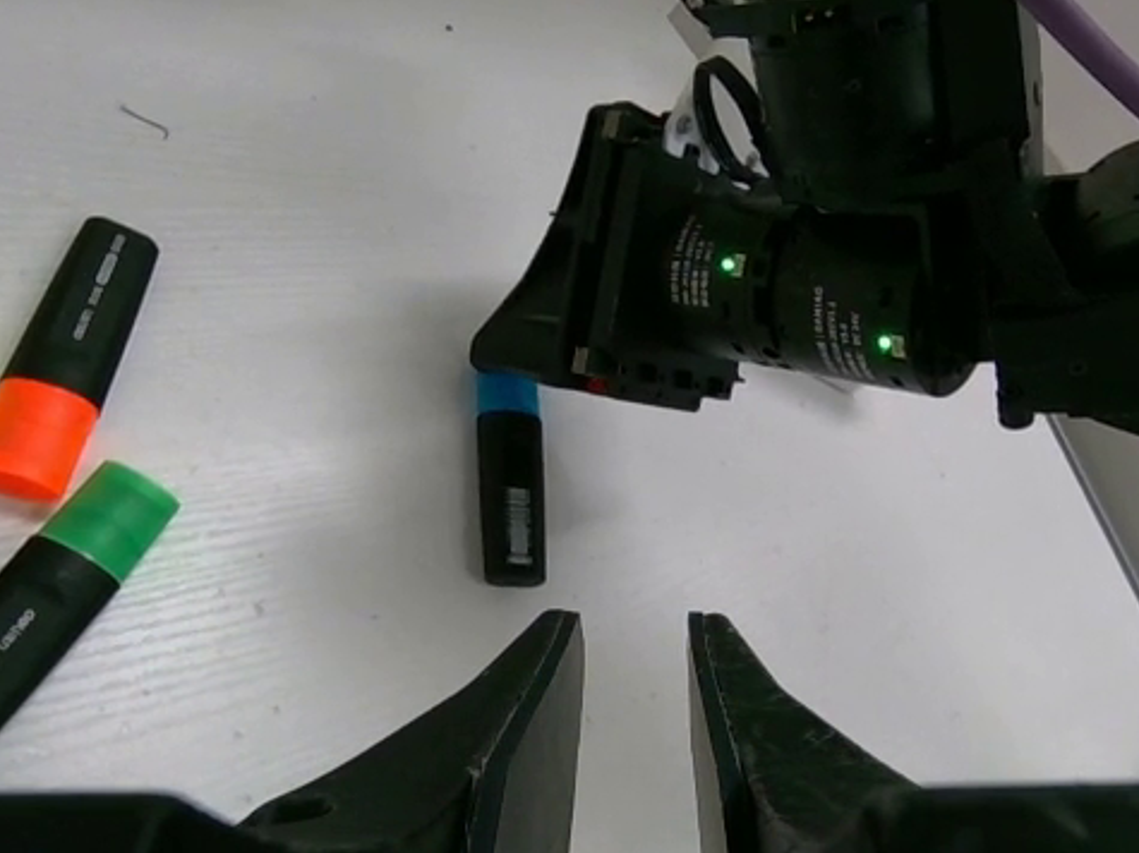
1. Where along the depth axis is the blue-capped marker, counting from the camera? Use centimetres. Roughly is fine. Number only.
37
